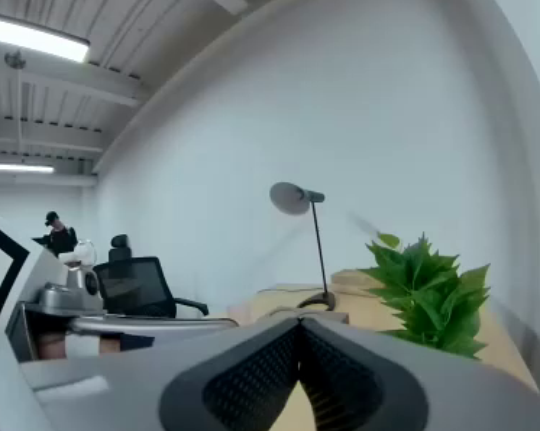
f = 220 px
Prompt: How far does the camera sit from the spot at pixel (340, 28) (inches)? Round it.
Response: 36

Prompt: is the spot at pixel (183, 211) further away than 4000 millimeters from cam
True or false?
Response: false

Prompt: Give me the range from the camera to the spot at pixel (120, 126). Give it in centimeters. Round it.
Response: 256

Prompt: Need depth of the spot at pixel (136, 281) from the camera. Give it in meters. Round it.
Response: 1.28

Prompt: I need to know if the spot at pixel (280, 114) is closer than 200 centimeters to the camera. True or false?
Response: true

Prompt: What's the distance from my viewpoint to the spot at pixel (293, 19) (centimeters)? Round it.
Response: 109

